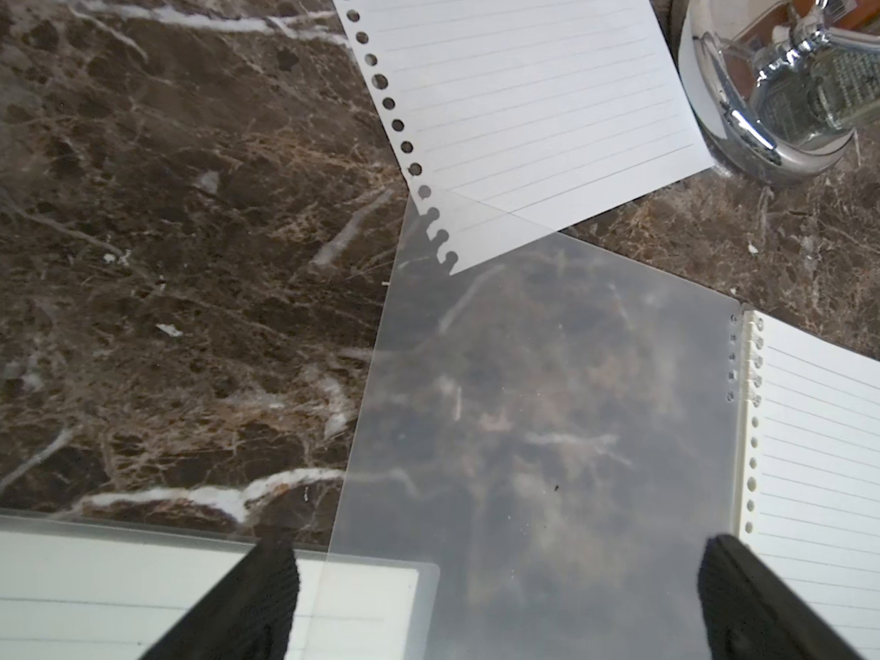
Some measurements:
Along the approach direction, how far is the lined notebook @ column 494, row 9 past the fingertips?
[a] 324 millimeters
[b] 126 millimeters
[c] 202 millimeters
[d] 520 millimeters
c
